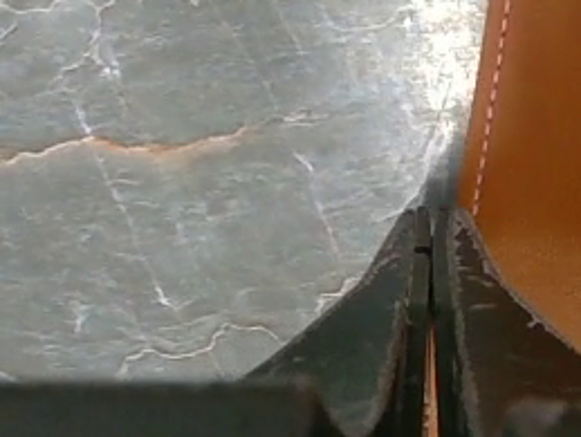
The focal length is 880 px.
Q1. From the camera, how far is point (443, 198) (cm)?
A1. 15.2 cm

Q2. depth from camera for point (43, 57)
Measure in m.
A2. 0.171 m

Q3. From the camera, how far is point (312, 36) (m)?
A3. 0.150 m

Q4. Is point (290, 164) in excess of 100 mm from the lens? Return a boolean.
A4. True

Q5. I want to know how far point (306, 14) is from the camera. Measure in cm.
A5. 14.9 cm

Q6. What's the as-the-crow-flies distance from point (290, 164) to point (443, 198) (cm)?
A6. 2.8 cm

